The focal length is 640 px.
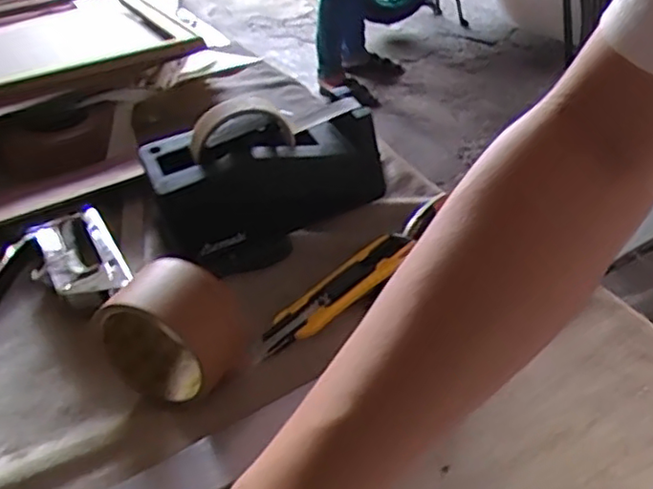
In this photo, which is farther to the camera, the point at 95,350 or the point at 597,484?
the point at 95,350

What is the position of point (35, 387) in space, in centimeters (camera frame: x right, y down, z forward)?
(-20.5, 10.1, 45.3)

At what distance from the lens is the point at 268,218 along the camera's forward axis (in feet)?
1.82

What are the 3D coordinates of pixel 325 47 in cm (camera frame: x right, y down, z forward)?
(-0.4, -82.5, 268.2)

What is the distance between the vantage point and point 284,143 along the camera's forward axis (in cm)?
53.8

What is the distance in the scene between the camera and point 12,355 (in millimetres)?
478

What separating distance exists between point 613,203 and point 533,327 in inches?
2.67

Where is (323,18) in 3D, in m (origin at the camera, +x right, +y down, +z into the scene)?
(-0.012, -0.944, 2.677)

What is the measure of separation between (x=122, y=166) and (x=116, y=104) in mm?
108

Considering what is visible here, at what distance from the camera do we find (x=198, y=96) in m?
0.81

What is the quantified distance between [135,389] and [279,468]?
23.2cm

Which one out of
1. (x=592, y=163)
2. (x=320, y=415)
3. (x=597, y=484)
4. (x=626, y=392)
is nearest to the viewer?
(x=320, y=415)

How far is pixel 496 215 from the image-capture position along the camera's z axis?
0.924 ft

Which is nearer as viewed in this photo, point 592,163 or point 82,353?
point 592,163

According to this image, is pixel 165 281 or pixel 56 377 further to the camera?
pixel 56 377

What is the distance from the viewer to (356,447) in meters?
0.24

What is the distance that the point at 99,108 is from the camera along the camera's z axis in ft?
2.34

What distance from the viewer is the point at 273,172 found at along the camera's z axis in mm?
533

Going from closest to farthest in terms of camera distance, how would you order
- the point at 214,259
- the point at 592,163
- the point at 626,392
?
1. the point at 592,163
2. the point at 626,392
3. the point at 214,259

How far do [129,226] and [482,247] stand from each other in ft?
1.40

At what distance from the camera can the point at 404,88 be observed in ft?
9.15

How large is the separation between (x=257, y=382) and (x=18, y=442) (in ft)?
0.52

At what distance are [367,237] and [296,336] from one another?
0.16m
